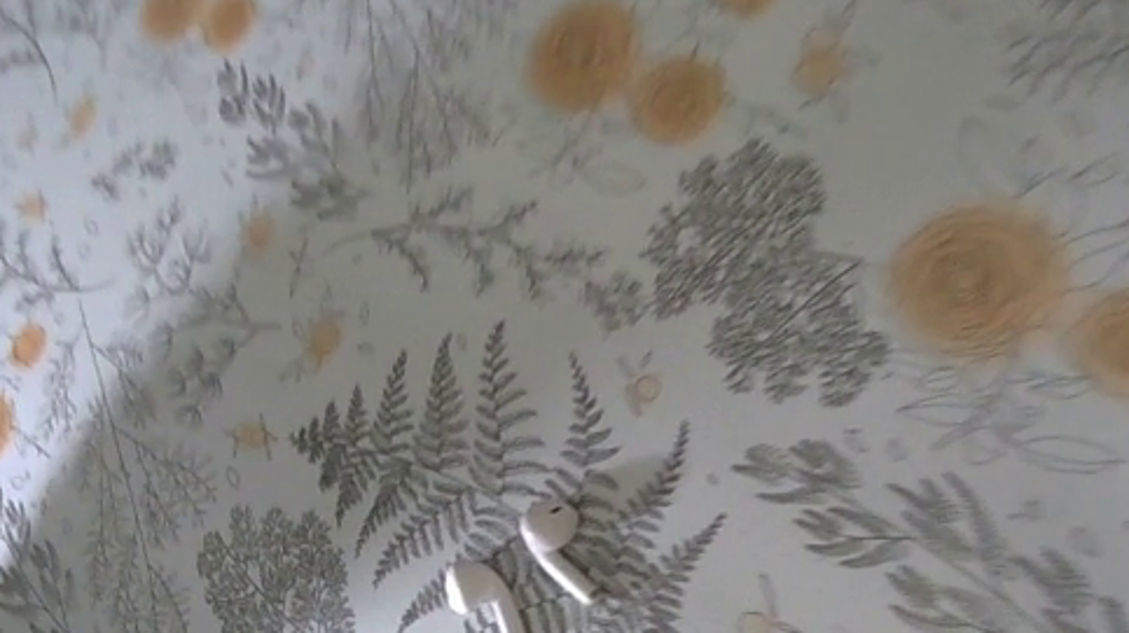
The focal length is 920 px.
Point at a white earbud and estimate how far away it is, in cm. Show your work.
Pixel: (550, 522)
Edge pixels: (544, 500), (563, 589)
Size in the image = √((563 - 544)² + (589 - 500)²) = 91 px
Actual size ≈ 2.6 cm
Depth = focal length · actual size / size in the image = 920 · 2.6 / 91 = 26.3 cm
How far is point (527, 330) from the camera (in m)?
0.285
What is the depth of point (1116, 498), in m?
0.208
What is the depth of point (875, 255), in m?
0.243
